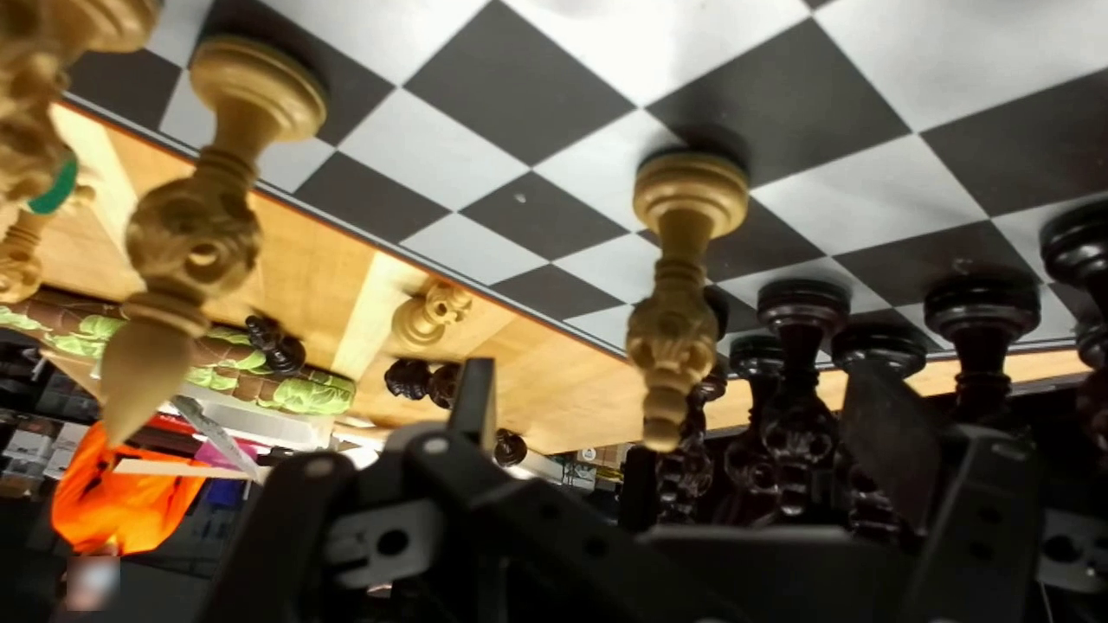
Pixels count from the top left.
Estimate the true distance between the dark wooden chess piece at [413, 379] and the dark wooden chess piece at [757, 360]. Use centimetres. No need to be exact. 28
